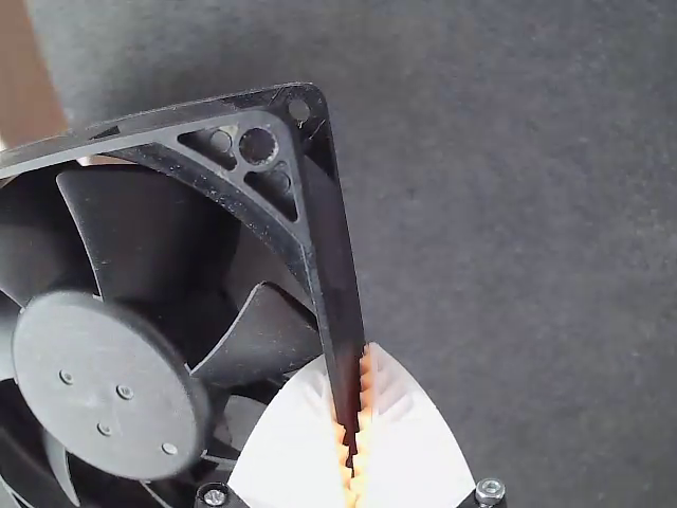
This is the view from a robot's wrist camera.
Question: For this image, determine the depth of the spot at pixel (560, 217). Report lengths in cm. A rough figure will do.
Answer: ~28 cm

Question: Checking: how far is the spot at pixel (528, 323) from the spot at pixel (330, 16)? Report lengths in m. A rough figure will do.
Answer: ~0.20 m

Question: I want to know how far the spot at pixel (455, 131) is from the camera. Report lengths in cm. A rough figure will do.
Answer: ~29 cm

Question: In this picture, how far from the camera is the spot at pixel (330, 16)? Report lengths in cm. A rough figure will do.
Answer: ~30 cm

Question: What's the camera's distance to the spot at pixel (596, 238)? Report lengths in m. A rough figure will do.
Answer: ~0.28 m

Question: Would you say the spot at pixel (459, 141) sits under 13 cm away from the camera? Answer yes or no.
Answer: No

